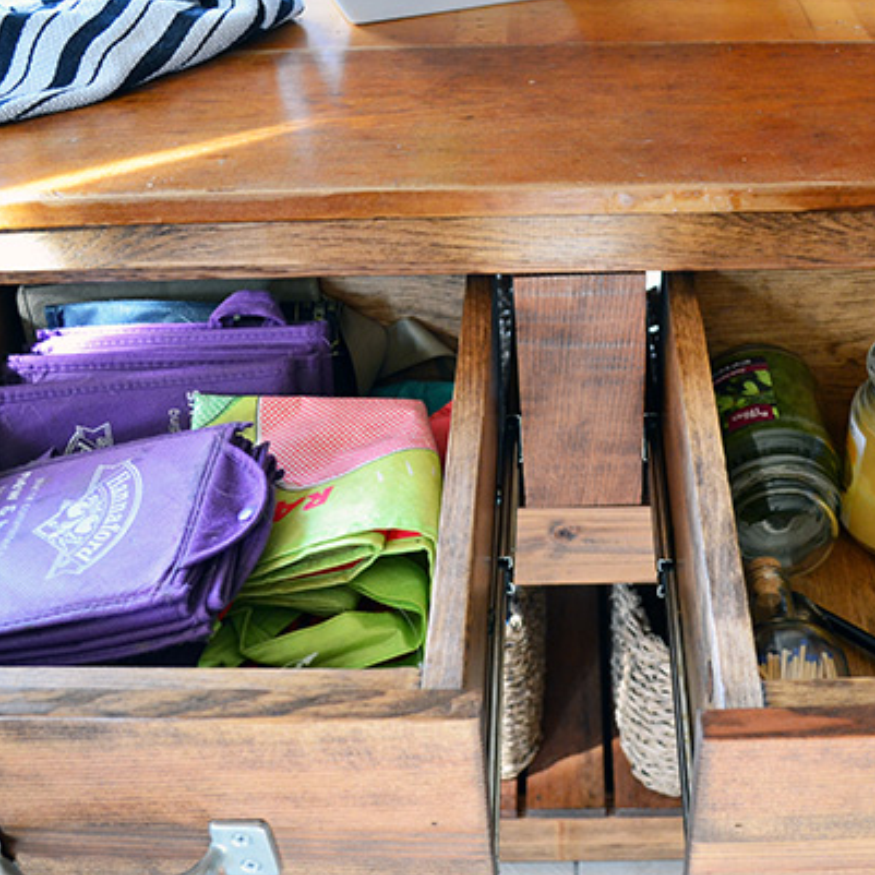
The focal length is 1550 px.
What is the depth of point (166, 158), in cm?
88.1
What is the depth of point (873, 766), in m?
0.705
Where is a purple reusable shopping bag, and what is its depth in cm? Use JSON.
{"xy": [86, 557], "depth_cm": 82.0}
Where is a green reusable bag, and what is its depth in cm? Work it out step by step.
Position in the image: (334, 533)
Edges: (321, 666), (350, 398)
Size in the image = √((350 − 321)² + (666 − 398)²) = 270 px
Real size ≈ 15.3 cm
Distance from the camera = focal length × real size / size in the image = 1550 × 15.3 / 270 = 87.8 cm
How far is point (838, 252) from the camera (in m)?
0.887
